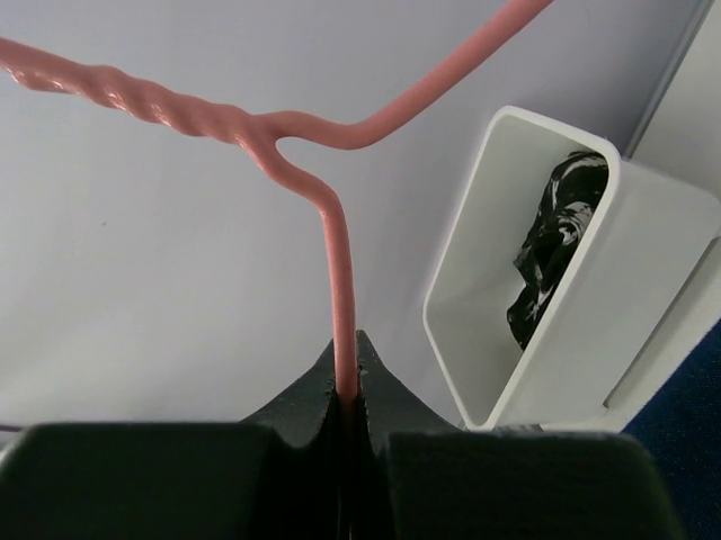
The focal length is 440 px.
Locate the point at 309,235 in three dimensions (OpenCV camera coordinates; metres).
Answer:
(-0.073, -0.054, 0.632)

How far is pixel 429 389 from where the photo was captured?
81.4 centimetres

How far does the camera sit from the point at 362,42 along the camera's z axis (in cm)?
52.3

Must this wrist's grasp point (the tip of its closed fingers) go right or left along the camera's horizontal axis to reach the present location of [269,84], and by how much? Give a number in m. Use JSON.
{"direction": "left", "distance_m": 0.106}

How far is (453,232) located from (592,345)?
0.260 m

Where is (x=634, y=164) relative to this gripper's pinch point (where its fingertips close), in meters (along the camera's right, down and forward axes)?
(0.246, -0.117, 0.237)

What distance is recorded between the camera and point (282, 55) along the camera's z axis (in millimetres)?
518

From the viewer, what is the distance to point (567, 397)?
1.632 ft

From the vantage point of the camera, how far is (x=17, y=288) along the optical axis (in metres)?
0.600

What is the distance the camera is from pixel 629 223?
15.20 inches

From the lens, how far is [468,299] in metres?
0.710

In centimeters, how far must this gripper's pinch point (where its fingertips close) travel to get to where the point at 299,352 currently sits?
59.6

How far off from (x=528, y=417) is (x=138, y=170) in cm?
55.8

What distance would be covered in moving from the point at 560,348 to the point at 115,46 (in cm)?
57.9

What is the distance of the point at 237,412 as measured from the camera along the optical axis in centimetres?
76.7

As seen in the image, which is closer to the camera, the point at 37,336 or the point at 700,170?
the point at 700,170

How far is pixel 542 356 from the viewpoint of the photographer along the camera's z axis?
438 mm

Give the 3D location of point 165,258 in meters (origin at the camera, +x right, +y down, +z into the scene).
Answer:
(-0.273, -0.022, 0.614)

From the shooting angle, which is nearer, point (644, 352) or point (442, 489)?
point (442, 489)

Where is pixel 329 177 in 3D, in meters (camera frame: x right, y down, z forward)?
(-0.042, -0.131, 0.598)

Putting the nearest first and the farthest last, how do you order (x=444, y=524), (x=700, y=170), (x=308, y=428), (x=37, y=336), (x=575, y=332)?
(x=444, y=524), (x=308, y=428), (x=575, y=332), (x=700, y=170), (x=37, y=336)

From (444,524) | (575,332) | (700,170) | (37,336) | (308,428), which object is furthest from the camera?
(37,336)

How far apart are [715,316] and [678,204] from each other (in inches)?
4.98

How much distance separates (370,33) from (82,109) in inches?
13.76

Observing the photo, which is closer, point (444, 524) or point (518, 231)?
point (444, 524)

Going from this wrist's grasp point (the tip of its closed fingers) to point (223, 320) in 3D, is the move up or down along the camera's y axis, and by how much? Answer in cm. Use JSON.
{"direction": "down", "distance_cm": 5.1}

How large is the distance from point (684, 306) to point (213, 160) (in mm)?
570
